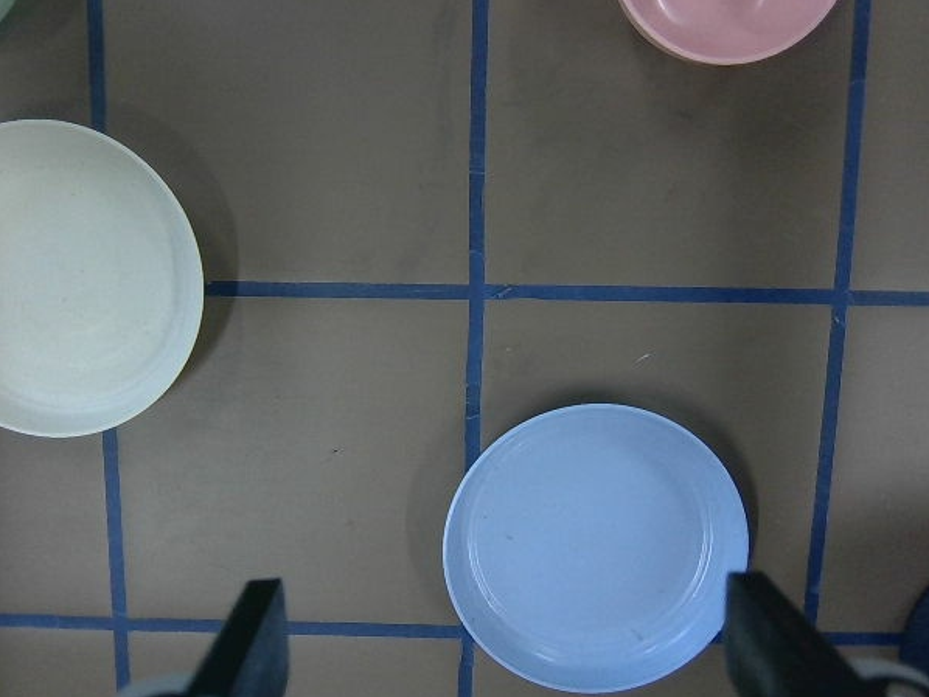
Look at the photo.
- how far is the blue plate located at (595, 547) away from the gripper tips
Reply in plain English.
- Distance from the fingertips to the blue plate located at (595, 547): 14.1 inches.
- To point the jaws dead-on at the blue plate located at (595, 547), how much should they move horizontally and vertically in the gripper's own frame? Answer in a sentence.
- It's 3.5 inches to the right and 4.9 inches down.
